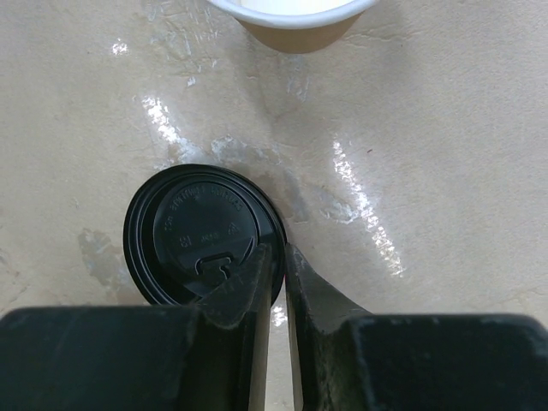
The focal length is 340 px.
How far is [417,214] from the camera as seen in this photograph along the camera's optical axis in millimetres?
193

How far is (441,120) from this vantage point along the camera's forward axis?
182 mm

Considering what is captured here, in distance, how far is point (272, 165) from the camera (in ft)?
0.63

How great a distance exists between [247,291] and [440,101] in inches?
6.01

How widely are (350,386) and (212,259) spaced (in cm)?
15.9

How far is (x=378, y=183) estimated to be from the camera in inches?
7.52

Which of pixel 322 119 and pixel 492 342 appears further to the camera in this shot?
pixel 322 119

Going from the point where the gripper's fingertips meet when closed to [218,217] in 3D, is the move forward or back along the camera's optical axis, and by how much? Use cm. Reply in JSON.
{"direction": "forward", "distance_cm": 3.6}

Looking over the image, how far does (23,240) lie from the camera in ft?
0.70

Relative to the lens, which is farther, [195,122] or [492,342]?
[195,122]

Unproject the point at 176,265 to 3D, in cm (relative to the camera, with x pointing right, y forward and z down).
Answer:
(-6.1, 19.6, 3.2)

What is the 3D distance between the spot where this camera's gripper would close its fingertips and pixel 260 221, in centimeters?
3.5

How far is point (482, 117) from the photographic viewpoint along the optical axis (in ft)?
0.59

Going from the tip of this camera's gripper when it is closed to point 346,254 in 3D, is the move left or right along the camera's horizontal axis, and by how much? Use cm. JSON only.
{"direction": "right", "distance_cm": 4.0}

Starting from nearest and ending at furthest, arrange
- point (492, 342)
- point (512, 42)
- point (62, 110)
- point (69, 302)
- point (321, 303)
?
point (492, 342), point (321, 303), point (512, 42), point (62, 110), point (69, 302)

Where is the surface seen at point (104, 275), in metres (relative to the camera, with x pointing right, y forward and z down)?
(-0.114, 0.215, 0.041)

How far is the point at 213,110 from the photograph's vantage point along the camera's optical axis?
189 mm

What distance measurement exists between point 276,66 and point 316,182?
67 mm

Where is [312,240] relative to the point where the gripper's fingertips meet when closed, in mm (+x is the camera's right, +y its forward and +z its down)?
(20, 51, 0)

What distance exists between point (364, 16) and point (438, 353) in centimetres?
18.5

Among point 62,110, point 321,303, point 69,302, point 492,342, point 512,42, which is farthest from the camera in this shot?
point 69,302

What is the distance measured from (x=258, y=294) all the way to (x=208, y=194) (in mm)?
97

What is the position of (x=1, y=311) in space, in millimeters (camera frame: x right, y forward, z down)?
(-190, 226, 68)

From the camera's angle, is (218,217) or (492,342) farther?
(218,217)

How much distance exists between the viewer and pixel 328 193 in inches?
7.64

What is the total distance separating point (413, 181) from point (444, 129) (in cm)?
3.2

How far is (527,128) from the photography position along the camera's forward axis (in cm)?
18.0
